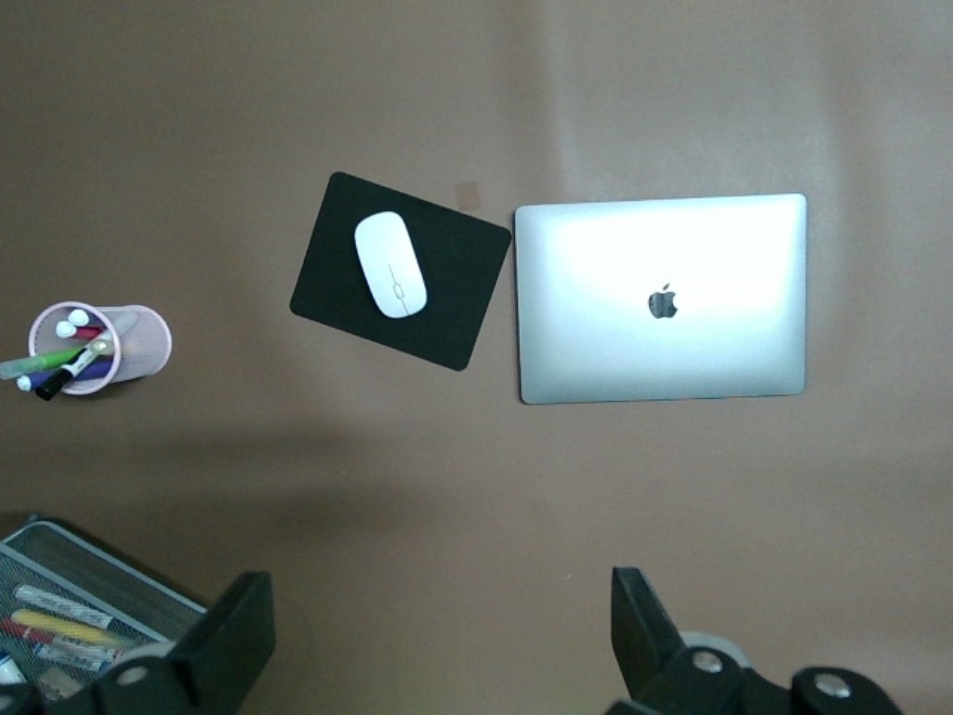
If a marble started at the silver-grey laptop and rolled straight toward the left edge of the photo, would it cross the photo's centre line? yes
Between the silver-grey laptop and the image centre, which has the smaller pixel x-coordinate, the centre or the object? the centre
